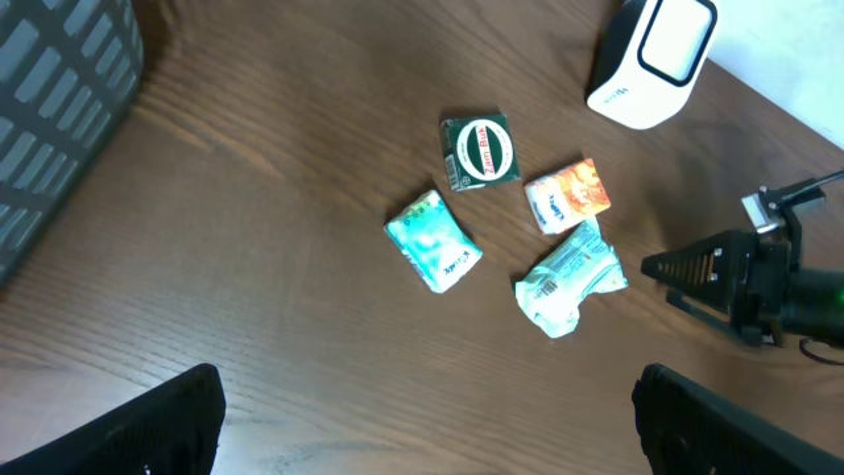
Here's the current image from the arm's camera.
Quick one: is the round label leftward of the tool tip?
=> no
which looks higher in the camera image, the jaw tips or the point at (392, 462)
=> the jaw tips
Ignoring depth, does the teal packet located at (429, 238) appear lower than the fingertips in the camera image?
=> no
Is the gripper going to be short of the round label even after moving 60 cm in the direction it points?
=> no
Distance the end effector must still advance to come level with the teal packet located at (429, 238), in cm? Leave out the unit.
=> 25.3
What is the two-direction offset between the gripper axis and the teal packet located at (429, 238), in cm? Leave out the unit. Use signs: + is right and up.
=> [0.3, -8.6]
